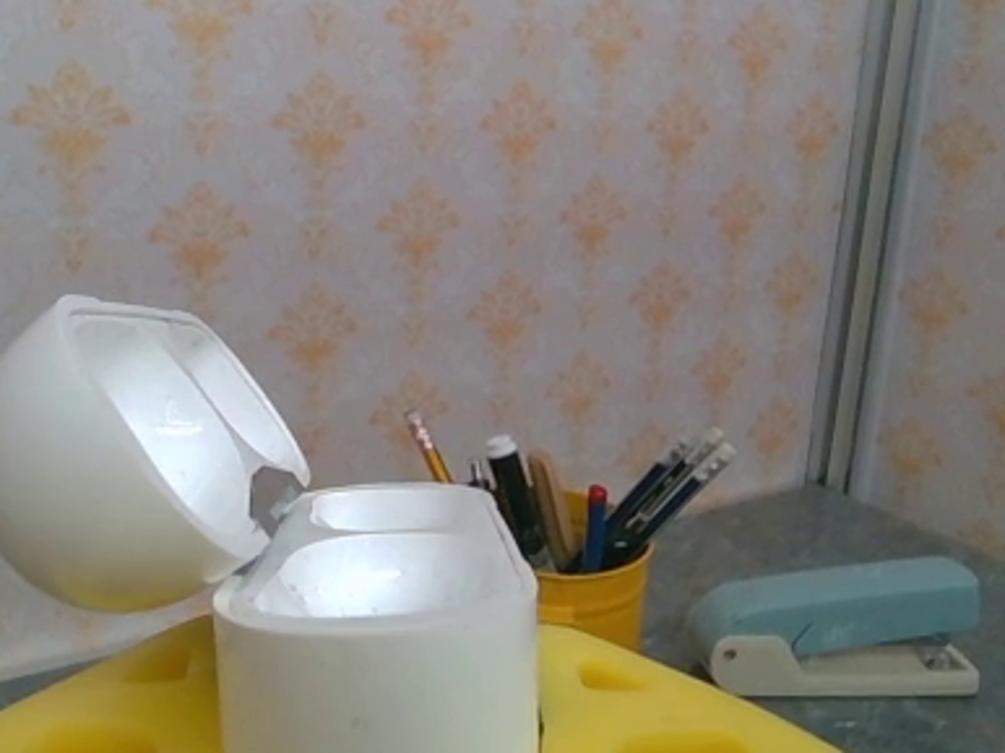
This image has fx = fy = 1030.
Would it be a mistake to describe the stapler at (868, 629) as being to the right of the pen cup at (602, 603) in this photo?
no
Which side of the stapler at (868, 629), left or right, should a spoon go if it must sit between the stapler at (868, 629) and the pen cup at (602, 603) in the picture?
left
